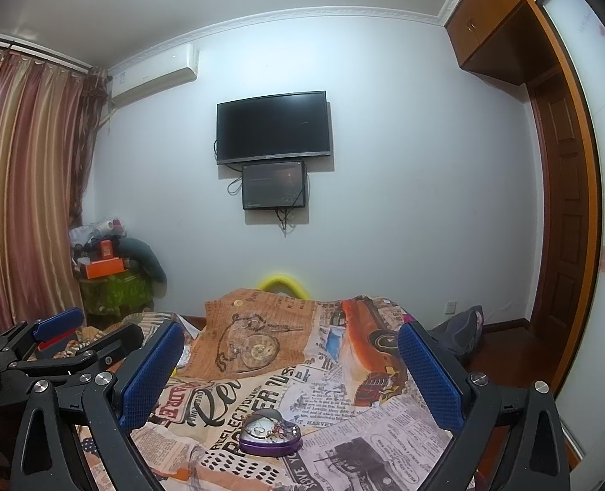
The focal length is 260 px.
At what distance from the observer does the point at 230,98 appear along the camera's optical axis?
155.9 cm

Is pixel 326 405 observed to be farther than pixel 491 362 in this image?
No

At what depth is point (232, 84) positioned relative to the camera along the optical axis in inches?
60.71

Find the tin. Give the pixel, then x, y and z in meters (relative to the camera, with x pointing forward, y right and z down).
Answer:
(271,432), at (0.346, -0.048, 0.311)

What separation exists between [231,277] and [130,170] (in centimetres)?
122.9

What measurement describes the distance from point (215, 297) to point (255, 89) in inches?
59.48

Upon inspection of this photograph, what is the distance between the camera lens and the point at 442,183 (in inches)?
59.21

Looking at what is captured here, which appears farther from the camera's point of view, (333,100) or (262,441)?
(333,100)

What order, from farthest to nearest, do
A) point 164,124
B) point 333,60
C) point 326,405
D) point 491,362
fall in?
point 164,124, point 333,60, point 491,362, point 326,405

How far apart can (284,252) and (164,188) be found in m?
1.01

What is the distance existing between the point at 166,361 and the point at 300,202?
1.49 metres

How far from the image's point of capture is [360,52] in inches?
56.02

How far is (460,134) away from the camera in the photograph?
1.44 m

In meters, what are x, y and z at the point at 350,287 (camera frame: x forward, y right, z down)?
(1.662, 0.316, 0.271)

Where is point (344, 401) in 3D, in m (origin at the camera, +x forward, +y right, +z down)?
(0.450, 0.089, 0.313)

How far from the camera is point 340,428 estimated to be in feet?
1.24

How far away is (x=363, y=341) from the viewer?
813 mm

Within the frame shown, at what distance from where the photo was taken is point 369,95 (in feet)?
4.83
